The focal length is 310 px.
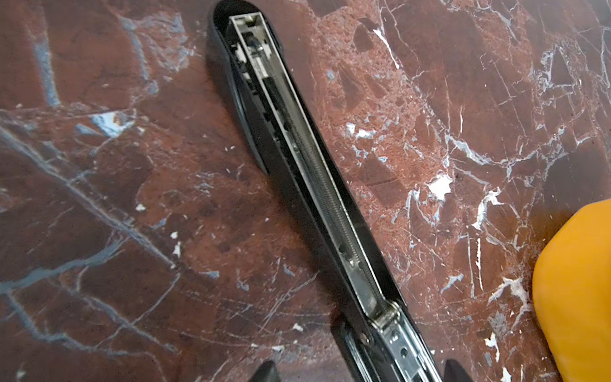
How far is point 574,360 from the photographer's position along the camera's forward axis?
173mm

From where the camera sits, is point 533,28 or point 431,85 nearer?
point 431,85

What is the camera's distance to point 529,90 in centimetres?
25.3

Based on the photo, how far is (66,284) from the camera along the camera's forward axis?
0.408 feet

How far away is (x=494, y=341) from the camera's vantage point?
184 millimetres

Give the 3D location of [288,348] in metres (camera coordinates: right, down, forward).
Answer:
(-0.007, 0.066, 0.143)

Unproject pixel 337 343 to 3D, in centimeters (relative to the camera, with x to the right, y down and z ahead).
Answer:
(1.6, 6.9, 15.0)

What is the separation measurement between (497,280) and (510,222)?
1.74 inches

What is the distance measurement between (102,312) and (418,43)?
0.723ft

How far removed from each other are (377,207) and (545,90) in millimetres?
228

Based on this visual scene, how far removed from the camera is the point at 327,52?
18.2cm

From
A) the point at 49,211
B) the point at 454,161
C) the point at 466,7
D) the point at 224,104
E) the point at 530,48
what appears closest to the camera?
the point at 49,211

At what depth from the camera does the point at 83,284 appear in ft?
0.412

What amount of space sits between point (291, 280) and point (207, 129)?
0.074m

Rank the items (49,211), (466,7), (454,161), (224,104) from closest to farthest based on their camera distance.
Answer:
(49,211) → (224,104) → (454,161) → (466,7)

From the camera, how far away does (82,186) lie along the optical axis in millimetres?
132

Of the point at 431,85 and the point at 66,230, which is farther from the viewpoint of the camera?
the point at 431,85

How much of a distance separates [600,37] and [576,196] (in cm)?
22.8

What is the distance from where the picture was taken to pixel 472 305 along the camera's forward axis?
183 mm

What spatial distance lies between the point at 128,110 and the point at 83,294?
66mm

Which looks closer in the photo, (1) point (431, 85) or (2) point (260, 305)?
(2) point (260, 305)

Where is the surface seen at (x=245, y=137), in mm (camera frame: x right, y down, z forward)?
(-26, -23, 156)

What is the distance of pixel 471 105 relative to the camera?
22.0 cm
